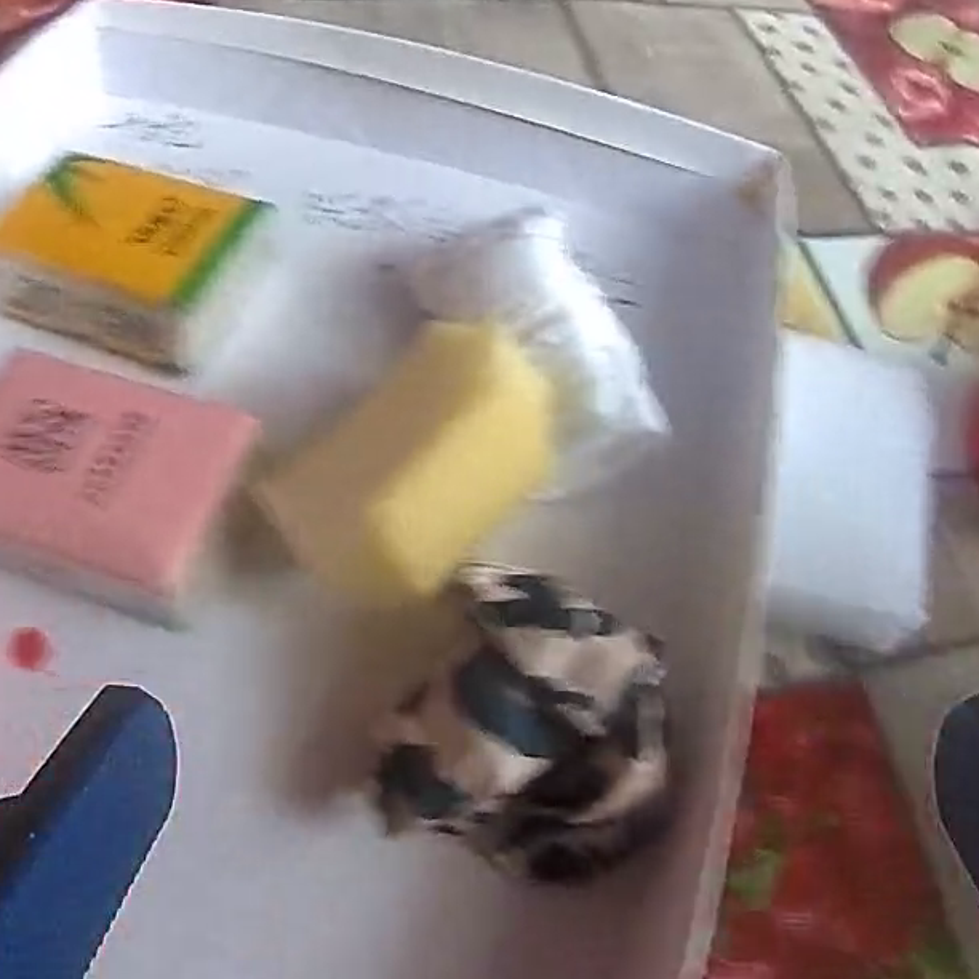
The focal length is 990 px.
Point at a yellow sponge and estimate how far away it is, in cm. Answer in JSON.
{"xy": [416, 461], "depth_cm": 19.2}
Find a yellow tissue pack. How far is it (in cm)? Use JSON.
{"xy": [130, 243], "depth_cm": 24.5}
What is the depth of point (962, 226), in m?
0.37
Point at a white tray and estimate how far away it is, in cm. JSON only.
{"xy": [736, 423], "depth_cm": 25.3}
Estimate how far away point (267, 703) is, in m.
0.21
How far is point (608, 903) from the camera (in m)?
0.20
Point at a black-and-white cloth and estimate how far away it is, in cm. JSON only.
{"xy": [525, 731], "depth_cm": 18.8}
